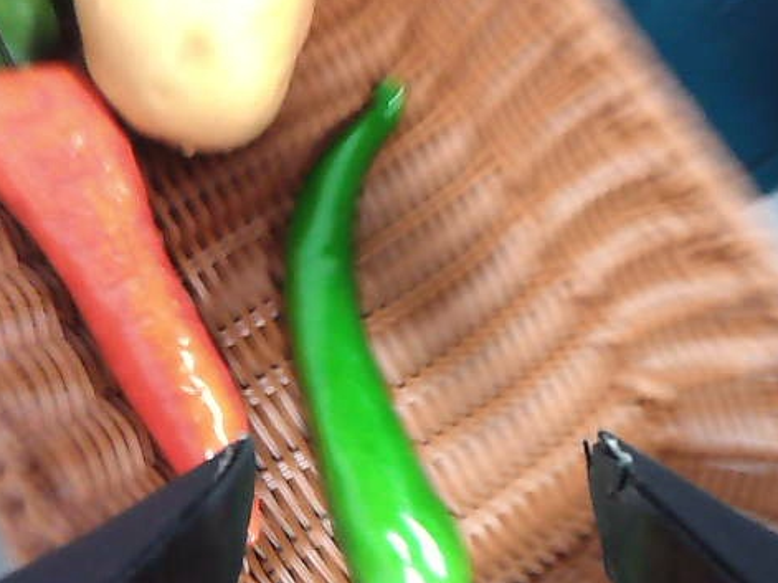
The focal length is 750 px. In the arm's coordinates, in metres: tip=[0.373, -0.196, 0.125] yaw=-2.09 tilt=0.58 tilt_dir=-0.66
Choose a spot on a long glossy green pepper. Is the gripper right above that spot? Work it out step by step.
Long glossy green pepper: pixel (364, 405)
Where the gripper would land: (403, 463)
Error right in the picture ~ -0.011 m
Error up in the picture ~ 0.015 m
Picture right, in the arm's axes = (cos(yaw), sin(yaw)) = (cos(-2.09), sin(-2.09)) = (-0.496, -0.868)
Picture up, in the arm's axes = (-sin(yaw), cos(yaw)) = (0.868, -0.496)
Move = error right * picture right + error up * picture up = -0.011 * (-0.496, -0.868) + 0.015 * (0.868, -0.496) = (0.018, 0.002) m
New position = tip + move = (0.373, -0.196) + (0.018, 0.002) = (0.391, -0.194) m
Length of the move = sqrt(0.018**2 + 0.002**2) = 0.018 m
Lined up (within 0.02 m)? 0.018 < 0.02, so yes
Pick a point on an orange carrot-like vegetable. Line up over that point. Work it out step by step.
Orange carrot-like vegetable: pixel (98, 241)
Where the gripper would land: (403, 463)
Error right in the picture ~ -0.080 m
Error up in the picture ~ 0.058 m
Picture right, in the arm's axes = (cos(yaw), sin(yaw)) = (cos(-2.09), sin(-2.09)) = (-0.496, -0.868)
Picture up, in the arm's axes = (-sin(yaw), cos(yaw)) = (0.868, -0.496)
Move = error right * picture right + error up * picture up = -0.080 * (-0.496, -0.868) + 0.058 * (0.868, -0.496) = (0.090, 0.041) m
New position = tip + move = (0.373, -0.196) + (0.090, 0.041) = (0.463, -0.155) m
Length of the move = sqrt(0.090**2 + 0.041**2) = 0.099 m
Lined up before the move (within 0.02 m)? 0.099 >= 0.02, so no
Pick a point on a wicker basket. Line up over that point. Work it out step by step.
Wicker basket: pixel (626, 326)
Where the gripper would land: (403, 463)
Error right in the picture ~ 0.075 m
Error up in the picture ~ 0.044 m
Picture right, in the arm's axes = (cos(yaw), sin(yaw)) = (cos(-2.09), sin(-2.09)) = (-0.496, -0.868)
Picture up, in the arm's axes = (-sin(yaw), cos(yaw)) = (0.868, -0.496)
Move = error right * picture right + error up * picture up = 0.075 * (-0.496, -0.868) + 0.044 * (0.868, -0.496) = (0.001, -0.087) m
New position = tip + move = (0.373, -0.196) + (0.001, -0.087) = (0.374, -0.283) m
Length of the move = sqrt(0.001**2 + (-0.087)**2) = 0.087 m
Lined up before the move (within 0.02 m)? 0.087 >= 0.02, so no
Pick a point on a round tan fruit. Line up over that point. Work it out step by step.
Round tan fruit: pixel (199, 18)
Where the gripper would land: (403, 463)
Error right in the picture ~ -0.053 m
Error up in the picture ~ 0.110 m
Picture right, in the arm's axes = (cos(yaw), sin(yaw)) = (cos(-2.09), sin(-2.09)) = (-0.496, -0.868)
Picture up, in the arm's axes = (-sin(yaw), cos(yaw)) = (0.868, -0.496)
Move = error right * picture right + error up * picture up = -0.053 * (-0.496, -0.868) + 0.110 * (0.868, -0.496) = (0.122, -0.009) m
New position = tip + move = (0.373, -0.196) + (0.122, -0.009) = (0.495, -0.205) m
Length of the move = sqrt(0.122**2 + (-0.009)**2) = 0.122 m
Lined up before the move (within 0.02 m)? 0.122 >= 0.02, so no
